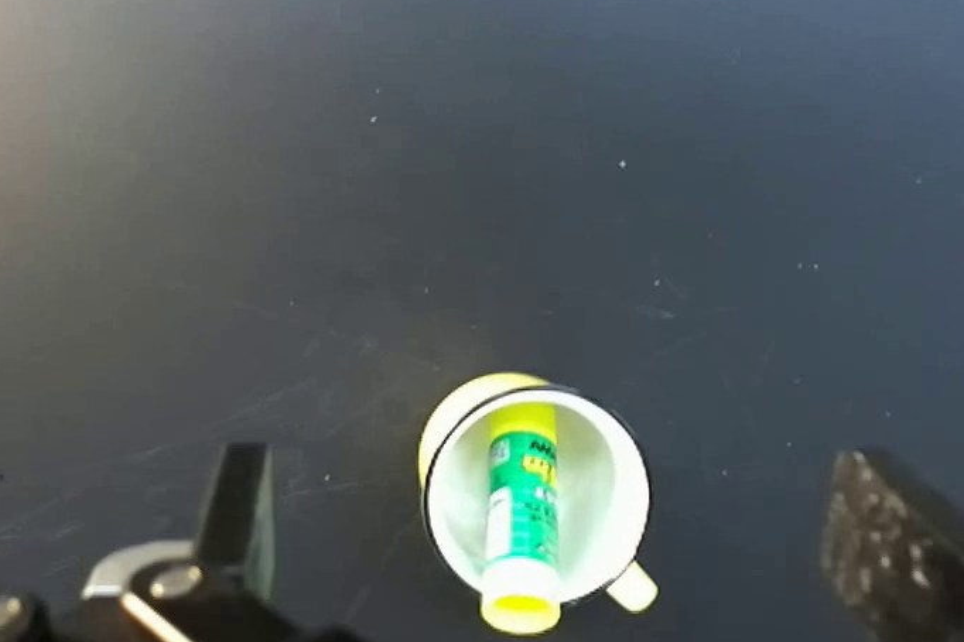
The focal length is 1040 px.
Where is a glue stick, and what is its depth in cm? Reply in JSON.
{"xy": [522, 587], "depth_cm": 40.3}
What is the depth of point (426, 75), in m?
0.49
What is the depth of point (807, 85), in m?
0.49
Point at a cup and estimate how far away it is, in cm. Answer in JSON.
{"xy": [604, 485], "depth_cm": 45.0}
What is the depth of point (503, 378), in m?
0.50
